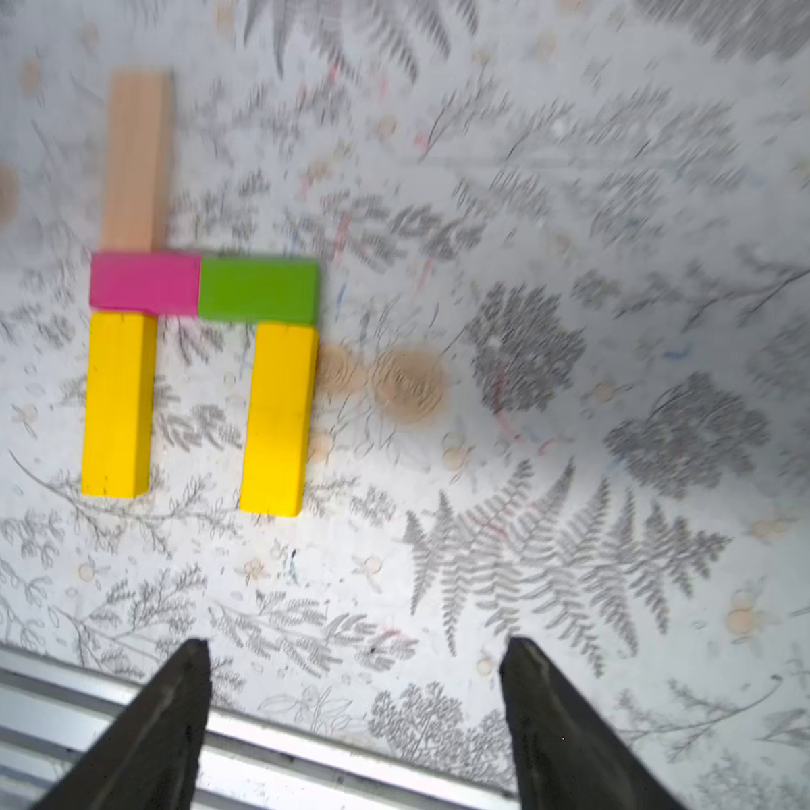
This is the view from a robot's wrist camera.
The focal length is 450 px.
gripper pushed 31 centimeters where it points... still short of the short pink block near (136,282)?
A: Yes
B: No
B
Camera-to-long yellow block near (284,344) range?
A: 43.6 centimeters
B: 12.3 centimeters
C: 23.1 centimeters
C
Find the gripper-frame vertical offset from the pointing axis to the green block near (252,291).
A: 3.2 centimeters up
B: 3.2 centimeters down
A
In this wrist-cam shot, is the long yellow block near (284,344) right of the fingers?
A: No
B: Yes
A
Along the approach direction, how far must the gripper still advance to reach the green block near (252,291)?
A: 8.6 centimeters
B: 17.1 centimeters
B
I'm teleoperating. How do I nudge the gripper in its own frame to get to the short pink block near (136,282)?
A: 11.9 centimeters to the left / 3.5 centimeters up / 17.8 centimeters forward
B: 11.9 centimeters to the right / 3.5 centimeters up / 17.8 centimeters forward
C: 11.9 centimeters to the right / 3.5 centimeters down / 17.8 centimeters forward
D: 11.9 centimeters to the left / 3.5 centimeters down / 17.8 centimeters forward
A
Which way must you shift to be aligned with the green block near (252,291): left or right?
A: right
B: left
B
